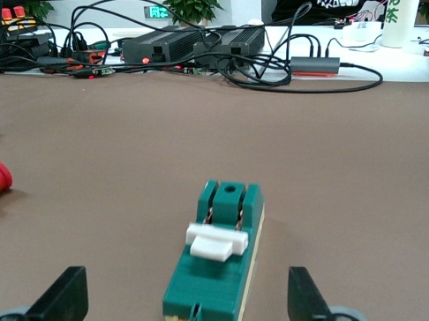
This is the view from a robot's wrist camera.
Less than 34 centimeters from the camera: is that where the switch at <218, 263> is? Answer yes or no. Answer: Yes
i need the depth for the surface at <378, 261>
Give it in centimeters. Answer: 24.9 centimeters
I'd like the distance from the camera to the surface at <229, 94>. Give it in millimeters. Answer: 586 millimeters
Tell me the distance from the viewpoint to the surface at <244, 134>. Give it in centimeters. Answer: 44.7 centimeters
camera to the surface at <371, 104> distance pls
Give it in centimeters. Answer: 51.6 centimeters
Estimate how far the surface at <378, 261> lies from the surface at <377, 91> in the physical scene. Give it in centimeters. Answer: 39.7 centimeters
